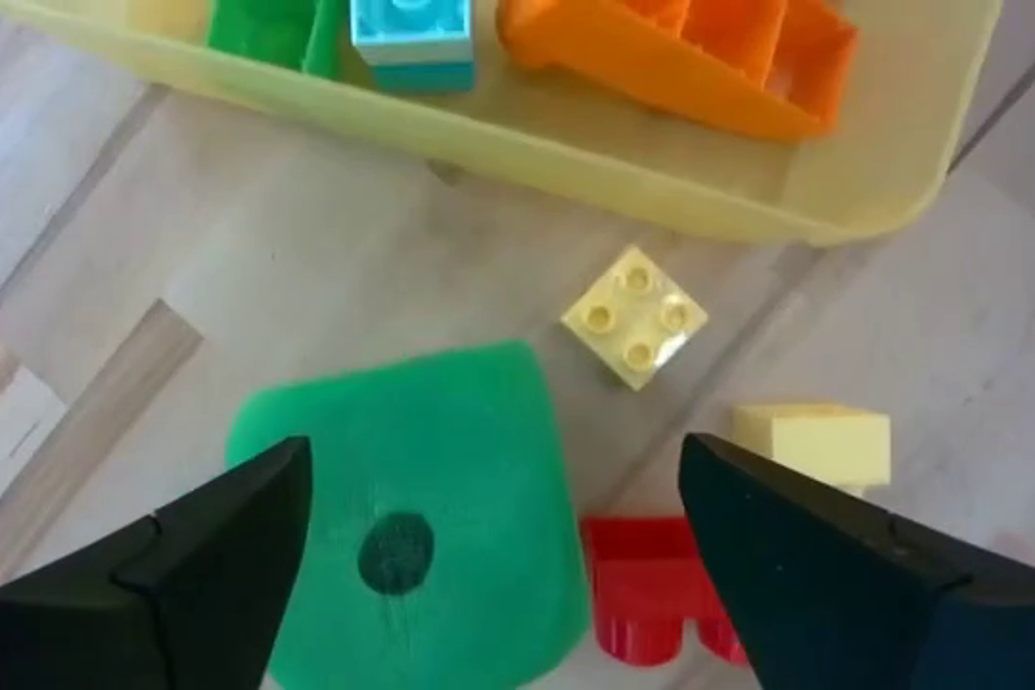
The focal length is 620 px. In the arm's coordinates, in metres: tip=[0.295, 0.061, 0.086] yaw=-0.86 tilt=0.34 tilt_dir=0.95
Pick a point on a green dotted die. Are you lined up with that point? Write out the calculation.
Green dotted die: pixel (399, 518)
Where the gripper would land: (500, 401)
Error right in the picture ≈ -0.021 m
Error up in the picture ≈ -0.017 m
Picture right, in the arm's axes = (cos(yaw), sin(yaw)) = (cos(-0.86), sin(-0.86)) = (0.652, -0.758)
Picture up, in the arm's axes = (-sin(yaw), cos(yaw)) = (0.758, 0.652)
Move = error right * picture right + error up * picture up = -0.021 * (0.652, -0.758) + (-0.017) * (0.758, 0.652) = (-0.027, 0.005) m
Goal = tip + move = (0.295, 0.061) + (-0.027, 0.005) = (0.268, 0.066) m
Length of the move = sqrt((-0.027)^2 + 0.005^2) = 0.027 m
Lined up (within 0.02 m)? 0.027 >= 0.02, so no
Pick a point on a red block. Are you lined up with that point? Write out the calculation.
Red block: pixel (650, 587)
Where the gripper would land: (500, 401)
Error right in the picture ≈ 0.043 m
Error up in the picture ≈ -0.050 m
Picture right, in the arm's axes = (cos(yaw), sin(yaw)) = (cos(-0.86), sin(-0.86)) = (0.652, -0.758)
Picture up, in the arm's axes = (-sin(yaw), cos(yaw)) = (0.758, 0.652)
Move = error right * picture right + error up * picture up = 0.043 * (0.652, -0.758) + (-0.050) * (0.758, 0.652) = (-0.010, -0.065) m
Goal = tip + move = (0.295, 0.061) + (-0.010, -0.065) = (0.285, -0.004) m
Length of the move = sqrt((-0.010)^2 + (-0.065)^2) = 0.066 m
Lined up (within 0.02 m)? 0.066 >= 0.02, so no
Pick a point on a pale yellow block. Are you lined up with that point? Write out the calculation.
Pale yellow block: pixel (813, 445)
Where the gripper would land: (500, 401)
Error right in the picture ≈ 0.087 m
Error up in the picture ≈ -0.009 m
Picture right, in the arm's axes = (cos(yaw), sin(yaw)) = (cos(-0.86), sin(-0.86)) = (0.652, -0.758)
Picture up, in the arm's axes = (-sin(yaw), cos(yaw)) = (0.758, 0.652)
Move = error right * picture right + error up * picture up = 0.087 * (0.652, -0.758) + (-0.009) * (0.758, 0.652) = (0.050, -0.072) m
Goal = tip + move = (0.295, 0.061) + (0.050, -0.072) = (0.345, -0.011) m
Length of the move = sqrt(0.050^2 + (-0.072)^2) = 0.088 m
Lined up (within 0.02 m)? 0.088 >= 0.02, so no
